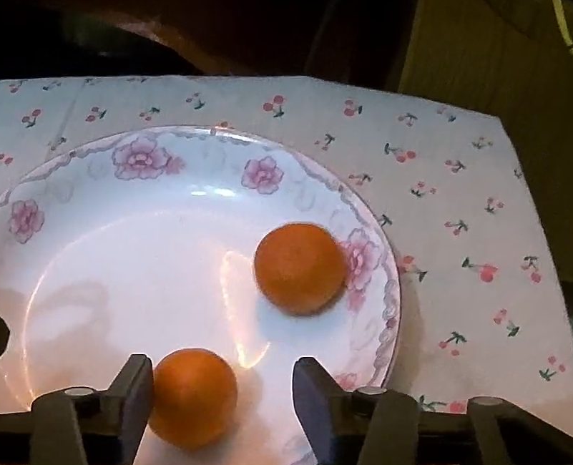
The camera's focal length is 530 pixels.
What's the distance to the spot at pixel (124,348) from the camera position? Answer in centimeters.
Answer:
around 20 centimeters
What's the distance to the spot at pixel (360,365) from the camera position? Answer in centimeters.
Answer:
around 18 centimeters
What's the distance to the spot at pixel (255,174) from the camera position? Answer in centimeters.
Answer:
around 24 centimeters
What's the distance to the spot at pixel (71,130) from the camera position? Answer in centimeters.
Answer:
around 30 centimeters
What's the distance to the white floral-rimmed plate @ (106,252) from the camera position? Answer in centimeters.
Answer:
around 23 centimeters
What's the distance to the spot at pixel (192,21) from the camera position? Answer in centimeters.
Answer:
around 35 centimeters
